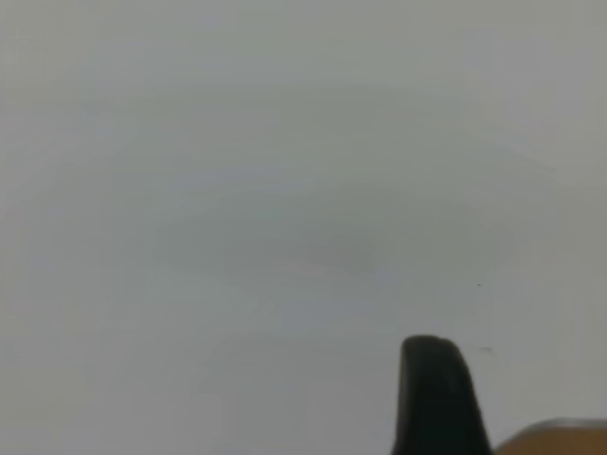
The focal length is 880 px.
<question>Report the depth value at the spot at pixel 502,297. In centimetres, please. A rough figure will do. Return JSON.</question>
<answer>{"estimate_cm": 50}</answer>
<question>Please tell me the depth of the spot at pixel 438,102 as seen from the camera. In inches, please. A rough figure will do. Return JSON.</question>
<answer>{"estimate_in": 22}</answer>
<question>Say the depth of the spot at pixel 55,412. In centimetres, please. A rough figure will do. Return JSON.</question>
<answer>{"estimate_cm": 47}</answer>
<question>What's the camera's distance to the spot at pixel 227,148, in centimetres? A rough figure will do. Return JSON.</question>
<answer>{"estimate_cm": 54}</answer>
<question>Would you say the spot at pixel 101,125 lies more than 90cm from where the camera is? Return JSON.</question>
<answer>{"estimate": false}</answer>
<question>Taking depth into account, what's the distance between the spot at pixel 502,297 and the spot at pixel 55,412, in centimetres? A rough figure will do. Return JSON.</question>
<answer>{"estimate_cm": 25}</answer>
